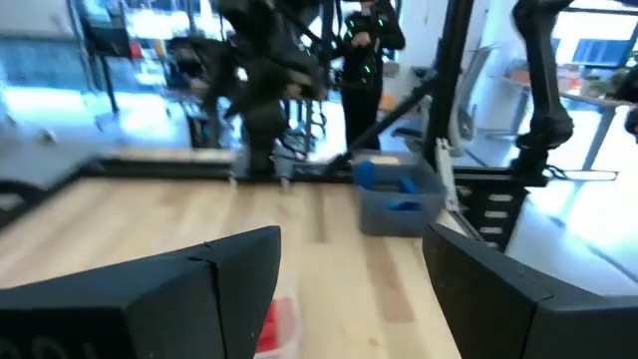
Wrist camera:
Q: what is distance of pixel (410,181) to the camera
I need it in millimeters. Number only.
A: 642
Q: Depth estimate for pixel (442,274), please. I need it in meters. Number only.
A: 0.092
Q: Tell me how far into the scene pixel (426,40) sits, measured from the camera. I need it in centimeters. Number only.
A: 389.5
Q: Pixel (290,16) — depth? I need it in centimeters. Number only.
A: 38.4
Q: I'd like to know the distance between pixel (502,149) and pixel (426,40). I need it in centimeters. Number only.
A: 158.4
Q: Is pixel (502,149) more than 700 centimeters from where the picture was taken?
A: Nope
